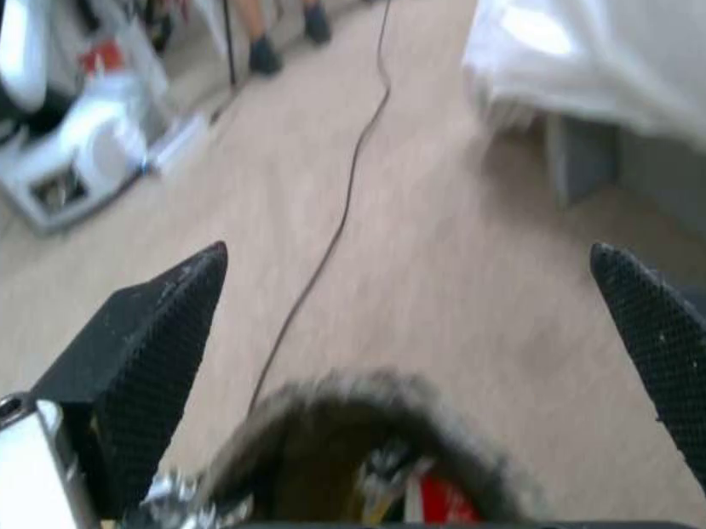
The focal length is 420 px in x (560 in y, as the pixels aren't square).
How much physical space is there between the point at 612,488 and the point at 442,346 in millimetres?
226

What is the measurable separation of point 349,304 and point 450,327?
16.4 cm

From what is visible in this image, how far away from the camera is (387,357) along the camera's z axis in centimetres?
58.2

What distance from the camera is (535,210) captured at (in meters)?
0.60

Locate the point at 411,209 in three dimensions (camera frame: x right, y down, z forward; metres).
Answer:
(0.103, -0.071, 0.713)

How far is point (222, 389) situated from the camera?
2.186ft

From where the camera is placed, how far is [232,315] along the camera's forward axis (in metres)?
0.74

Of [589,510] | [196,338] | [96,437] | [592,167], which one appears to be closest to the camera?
[96,437]

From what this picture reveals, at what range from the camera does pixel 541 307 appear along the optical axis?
0.53 metres

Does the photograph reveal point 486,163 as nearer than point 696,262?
No

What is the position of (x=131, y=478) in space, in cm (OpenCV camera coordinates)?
(-4.2, 3.0, 8.1)

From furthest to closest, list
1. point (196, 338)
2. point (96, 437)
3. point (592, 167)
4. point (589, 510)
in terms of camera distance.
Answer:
point (592, 167) → point (589, 510) → point (196, 338) → point (96, 437)

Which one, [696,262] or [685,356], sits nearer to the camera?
[685,356]

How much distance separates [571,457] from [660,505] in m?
0.08

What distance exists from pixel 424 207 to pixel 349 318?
195 millimetres

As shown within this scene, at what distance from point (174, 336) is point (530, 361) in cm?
48.8

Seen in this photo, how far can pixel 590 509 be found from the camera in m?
0.40

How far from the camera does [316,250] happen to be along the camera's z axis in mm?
752

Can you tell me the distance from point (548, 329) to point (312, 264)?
1.286 feet

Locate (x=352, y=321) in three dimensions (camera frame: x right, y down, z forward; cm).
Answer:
(0.0, 6.5, 63.8)

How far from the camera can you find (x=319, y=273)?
717mm

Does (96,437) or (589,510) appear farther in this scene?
(589,510)

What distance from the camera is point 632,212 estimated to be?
1.752 feet
